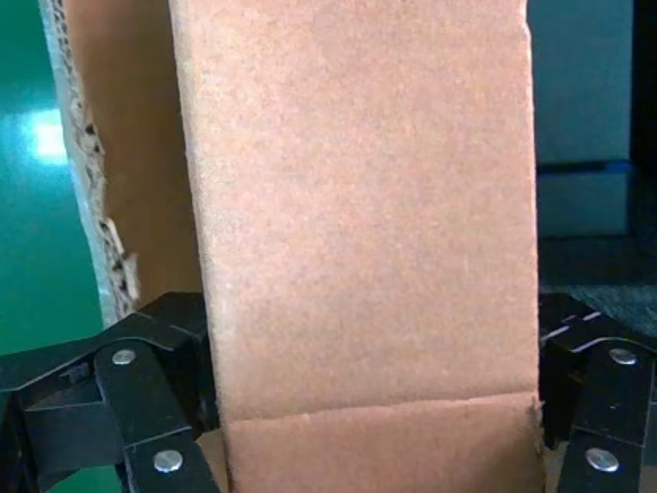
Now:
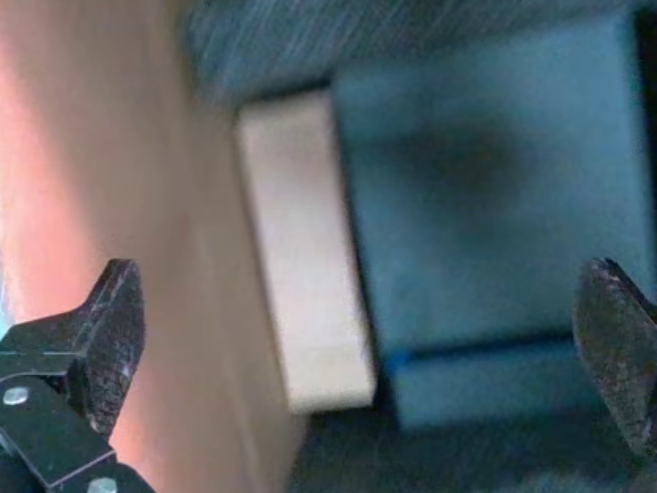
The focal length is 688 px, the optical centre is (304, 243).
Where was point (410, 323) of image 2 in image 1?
hidden
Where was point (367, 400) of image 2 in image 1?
hidden
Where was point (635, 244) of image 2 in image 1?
[622, 81]
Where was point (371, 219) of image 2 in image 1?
hidden
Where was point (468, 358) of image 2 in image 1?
hidden
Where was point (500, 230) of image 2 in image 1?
hidden
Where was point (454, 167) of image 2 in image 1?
out of view
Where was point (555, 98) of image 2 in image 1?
out of view
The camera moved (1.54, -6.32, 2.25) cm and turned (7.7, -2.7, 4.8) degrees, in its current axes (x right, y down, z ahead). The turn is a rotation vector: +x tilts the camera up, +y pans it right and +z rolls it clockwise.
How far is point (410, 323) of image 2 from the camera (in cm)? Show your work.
Match in image 1: hidden, so can't triangulate
Estimated depth ≈ 45.6 cm
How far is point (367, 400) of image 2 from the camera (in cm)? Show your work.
Match in image 1: hidden, so can't triangulate
Estimated depth ≈ 45.2 cm
